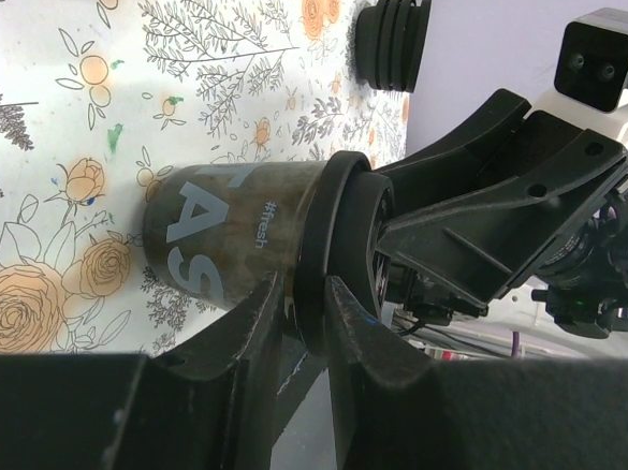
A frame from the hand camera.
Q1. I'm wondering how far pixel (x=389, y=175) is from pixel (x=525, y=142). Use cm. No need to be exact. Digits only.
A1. 8

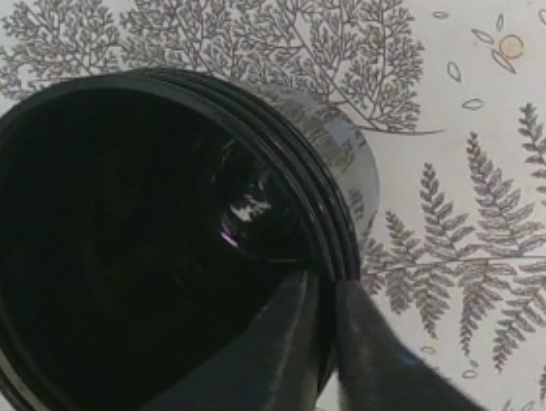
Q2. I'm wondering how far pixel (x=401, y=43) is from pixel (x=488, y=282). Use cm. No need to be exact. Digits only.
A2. 9

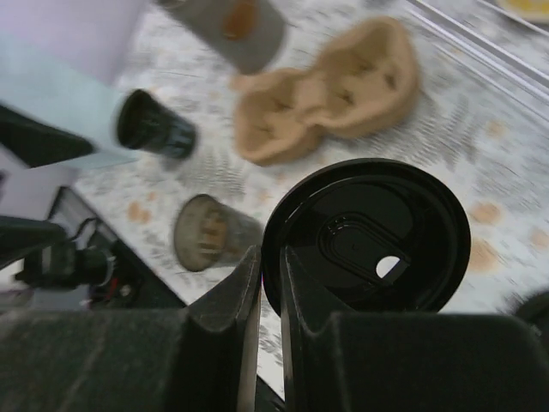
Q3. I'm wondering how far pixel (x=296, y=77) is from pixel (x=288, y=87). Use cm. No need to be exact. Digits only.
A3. 2

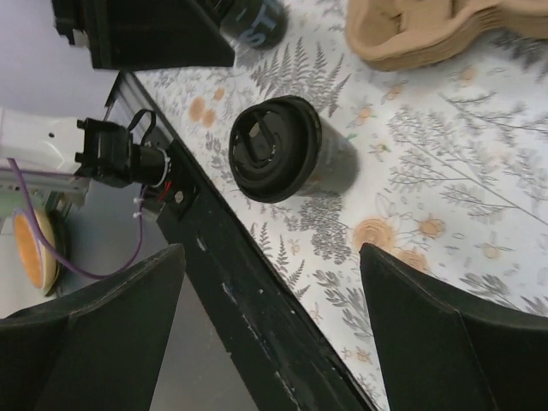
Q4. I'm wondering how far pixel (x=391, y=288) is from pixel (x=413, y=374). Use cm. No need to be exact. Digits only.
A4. 3

